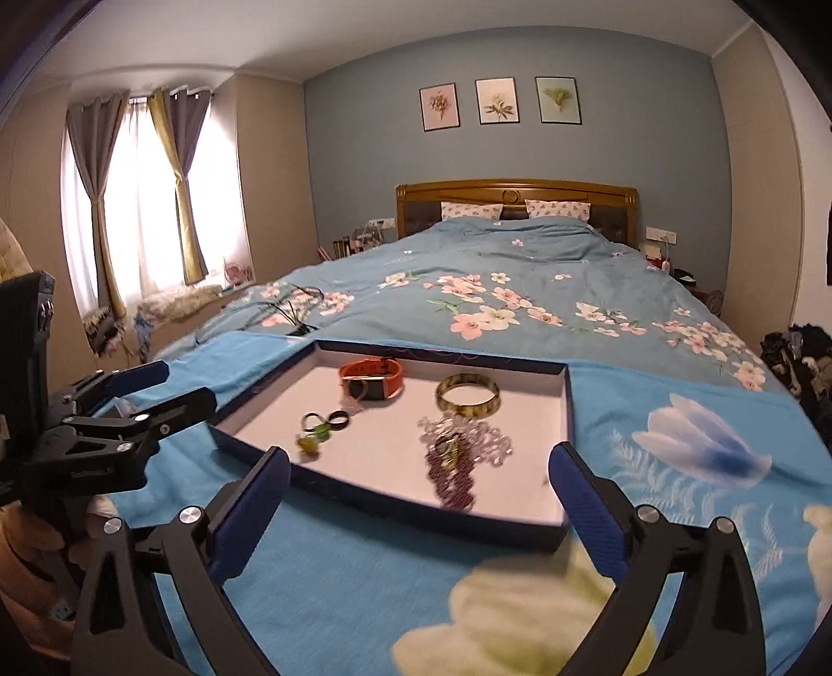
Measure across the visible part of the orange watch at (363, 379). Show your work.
Actual span ~ 6.2 cm
Opposite edges: (340, 379), (402, 379)
Span in the image = 402 - 340 = 62 px
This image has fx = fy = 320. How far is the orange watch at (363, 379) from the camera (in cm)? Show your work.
Distance = focal length * actual span / span in the image = 320 * 6.2 / 62 = 32.0 cm
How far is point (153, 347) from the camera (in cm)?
156.4
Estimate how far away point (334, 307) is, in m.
0.957
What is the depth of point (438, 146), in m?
2.039
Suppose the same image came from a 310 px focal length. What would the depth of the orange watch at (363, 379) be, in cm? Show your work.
Distance = focal length * actual span / span in the image = 310 * 6.2 / 62 = 31.0 cm
